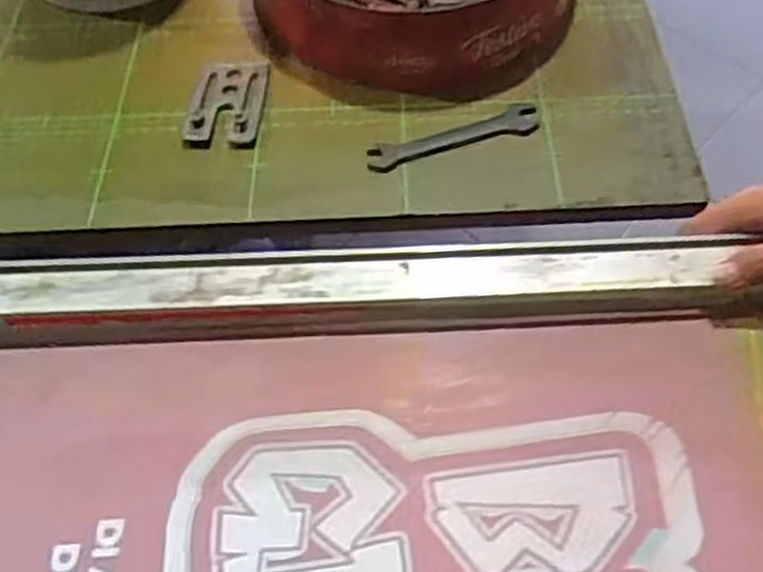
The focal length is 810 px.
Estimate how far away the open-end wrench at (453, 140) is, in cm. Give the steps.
Opposite edges: (366, 161), (540, 116)
Actual size across the line of sight ≈ 12.6 cm
Size in pixels = sqrt((540 - 366)^2 + (161 - 116)^2) = 180 px
Distance = focal length * actual size / size in pixels = 810 * 12.6 / 180 = 56.7 cm
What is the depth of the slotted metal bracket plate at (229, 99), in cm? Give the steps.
Opposite edges: (183, 143), (268, 65)
Actual size across the line of sight ≈ 8.4 cm
Size in pixels = sqrt((268 - 183)^2 + (143 - 65)^2) = 115 px
Distance = focal length * actual size / size in pixels = 810 * 8.4 / 115 = 59.2 cm
